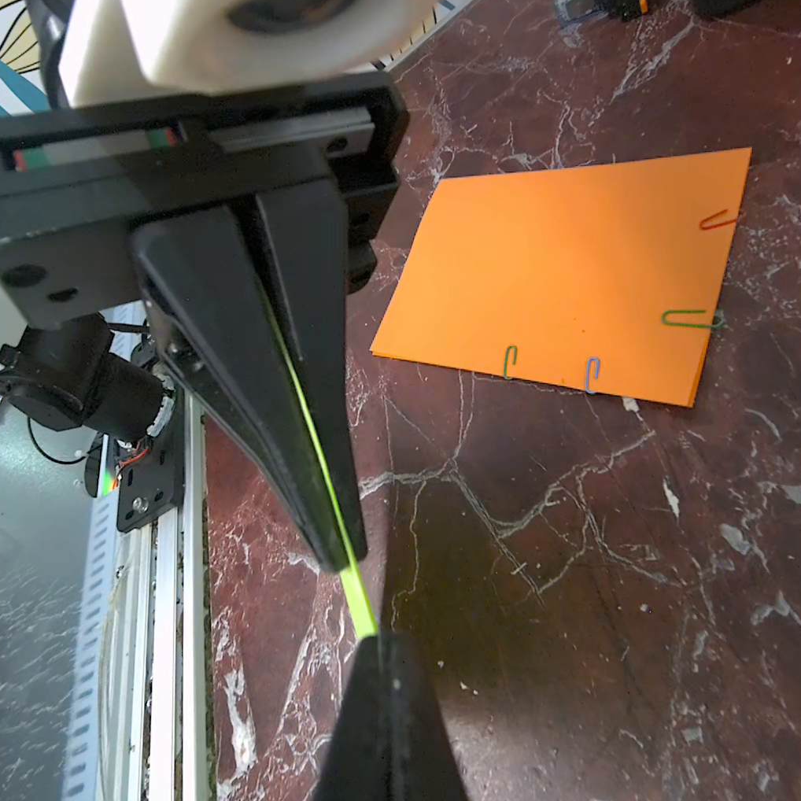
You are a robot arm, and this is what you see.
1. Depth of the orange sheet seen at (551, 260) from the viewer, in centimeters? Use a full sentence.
The range from the camera to the orange sheet seen at (551, 260) is 34 centimeters.
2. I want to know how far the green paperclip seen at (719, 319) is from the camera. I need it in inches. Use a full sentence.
The green paperclip seen at (719, 319) appears at a camera distance of 11 inches.
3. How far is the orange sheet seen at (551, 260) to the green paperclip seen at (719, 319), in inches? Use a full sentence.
The 3D distance between the orange sheet seen at (551, 260) and the green paperclip seen at (719, 319) comes to 4 inches.
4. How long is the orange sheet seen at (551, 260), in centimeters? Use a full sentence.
Lengthwise, the orange sheet seen at (551, 260) comes in at around 21 centimeters.
